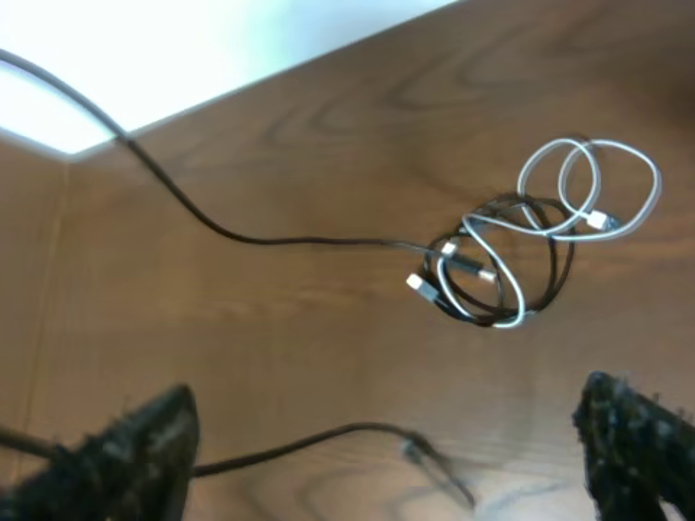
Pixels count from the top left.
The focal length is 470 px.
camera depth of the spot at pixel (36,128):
0.86 meters.
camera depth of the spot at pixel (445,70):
0.55 meters.
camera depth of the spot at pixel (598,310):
0.41 meters.
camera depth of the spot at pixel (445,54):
0.55 meters.
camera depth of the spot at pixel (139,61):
0.68 meters.
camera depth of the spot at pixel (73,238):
0.90 meters.
